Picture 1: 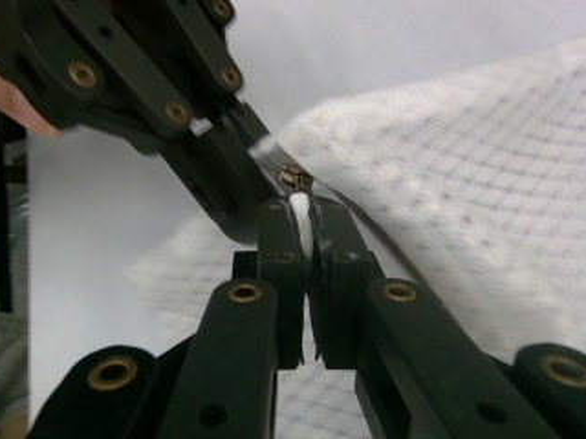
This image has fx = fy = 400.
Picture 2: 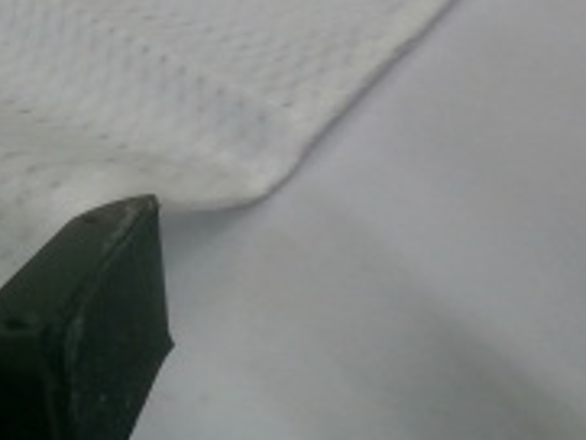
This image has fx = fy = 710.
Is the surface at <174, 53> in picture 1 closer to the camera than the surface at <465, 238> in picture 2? Yes.
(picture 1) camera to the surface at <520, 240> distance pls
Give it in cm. 13.4
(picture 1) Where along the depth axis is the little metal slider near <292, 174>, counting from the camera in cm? 10.0
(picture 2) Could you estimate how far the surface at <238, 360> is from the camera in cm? 14.6
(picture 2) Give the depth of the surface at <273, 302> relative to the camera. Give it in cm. 15.6
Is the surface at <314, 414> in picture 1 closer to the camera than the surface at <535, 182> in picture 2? Yes.
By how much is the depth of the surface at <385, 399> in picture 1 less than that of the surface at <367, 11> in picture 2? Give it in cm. 12.5
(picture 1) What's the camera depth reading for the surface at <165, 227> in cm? 17.9
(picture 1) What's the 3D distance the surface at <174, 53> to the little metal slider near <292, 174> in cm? 5.3
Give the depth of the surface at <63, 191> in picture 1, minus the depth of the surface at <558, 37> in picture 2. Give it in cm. 2.9
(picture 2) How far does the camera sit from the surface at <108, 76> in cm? 19.4
